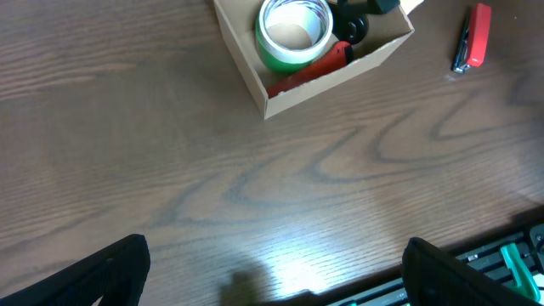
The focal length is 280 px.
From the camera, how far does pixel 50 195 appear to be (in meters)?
0.366

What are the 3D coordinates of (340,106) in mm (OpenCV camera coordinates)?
(96, -68, 401)

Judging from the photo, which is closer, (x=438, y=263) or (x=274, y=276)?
(x=438, y=263)

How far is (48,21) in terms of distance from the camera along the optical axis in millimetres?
392

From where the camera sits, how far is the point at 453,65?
0.417 m

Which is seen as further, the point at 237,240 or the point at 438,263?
the point at 237,240

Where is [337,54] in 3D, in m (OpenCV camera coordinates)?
(0.083, -0.131, 0.364)

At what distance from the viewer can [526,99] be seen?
418mm

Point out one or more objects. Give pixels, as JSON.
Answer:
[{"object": "box", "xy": [341, 76]}]

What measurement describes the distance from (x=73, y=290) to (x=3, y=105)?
0.463m

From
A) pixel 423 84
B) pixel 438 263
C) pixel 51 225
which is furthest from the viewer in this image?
pixel 423 84

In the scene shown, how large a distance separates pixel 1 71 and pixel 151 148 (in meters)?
0.236

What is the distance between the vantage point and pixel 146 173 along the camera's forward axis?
1.232ft

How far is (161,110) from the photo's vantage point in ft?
1.268

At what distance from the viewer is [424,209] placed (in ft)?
1.281

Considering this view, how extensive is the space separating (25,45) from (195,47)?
0.239 meters

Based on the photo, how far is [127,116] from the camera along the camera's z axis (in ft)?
1.257

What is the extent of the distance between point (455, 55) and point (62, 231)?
616 mm
